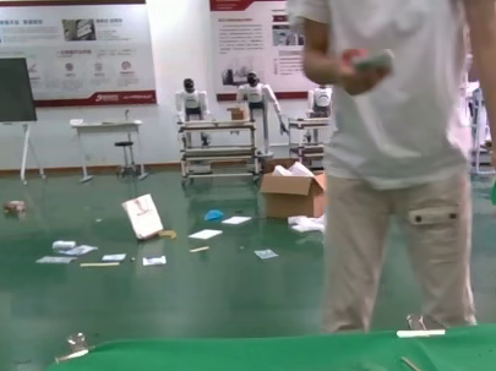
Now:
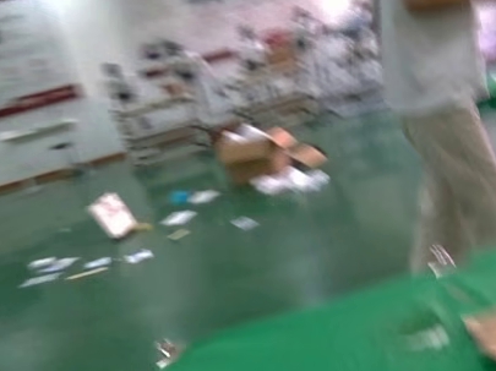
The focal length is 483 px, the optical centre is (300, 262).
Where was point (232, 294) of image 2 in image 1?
[229, 319]
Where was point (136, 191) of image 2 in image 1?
[180, 202]
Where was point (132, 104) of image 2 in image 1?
[196, 120]
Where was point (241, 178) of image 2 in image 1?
[278, 211]
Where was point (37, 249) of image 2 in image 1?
[70, 232]
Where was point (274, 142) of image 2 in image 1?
[318, 183]
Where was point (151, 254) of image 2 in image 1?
[164, 260]
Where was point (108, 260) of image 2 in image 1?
[122, 256]
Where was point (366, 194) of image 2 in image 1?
[396, 254]
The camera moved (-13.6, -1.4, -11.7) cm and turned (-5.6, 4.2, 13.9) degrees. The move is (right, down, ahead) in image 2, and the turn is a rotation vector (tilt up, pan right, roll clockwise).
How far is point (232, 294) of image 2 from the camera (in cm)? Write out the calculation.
Same point in image 1: (229, 319)
Lens distortion: small
Corrected for the turn = (229, 319) rotated by (5.6, -4.2, -13.9) degrees = (204, 292)
Parallax in x = 204 - 232 = -28 px
Pixels from centre = 204 - 300 = -96 px
Depth = (focal length × move right - pixels from centre × move ahead) / parallax = (483 × (-13.6) - (-96) × (-11.7)) / (-28) = (-6568.8 - 1123.2) / (-28) = -7692 / (-28) = 274.7 cm
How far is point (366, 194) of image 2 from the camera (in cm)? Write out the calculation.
Same point in image 1: (396, 254)
Lens distortion: small
Corrected for the turn = (396, 254) rotated by (5.6, -4.2, -13.9) degrees = (350, 189)
Parallax in x = 350 - 366 = -16 px
Pixels from centre = 350 - 300 = 50 px
Depth = (focal length × move right - pixels from centre × move ahead) / parallax = (483 × (-13.6) - 50 × (-11.7)) / (-16) = (-6568.8 - (-585)) / (-16) = -5983.8 / (-16) = 374.0 cm
